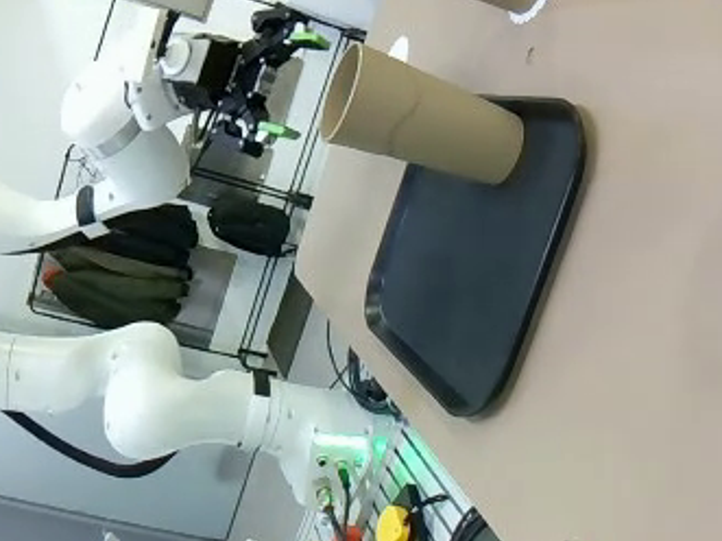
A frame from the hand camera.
[request] Estimate how far from the lens point (64, 494) is. Use m.
[reply] around 4.373 m
[request] I'd like to know the distance between point (716, 46) and point (236, 16). Use m.
[reply] around 4.000 m
[request] Which of the two, point (295, 398) or point (648, 173), is further from the camera?
[reply] point (295, 398)
[request] Find the depth of point (236, 16). Use m.
[reply] around 4.147 m
[request] Is point (611, 166) nearer to the camera than point (306, 476), or the other way round?
[reply] point (611, 166)
[request] Where along the depth axis is point (716, 46), counting from the camera, in m?
[reply] around 0.452 m
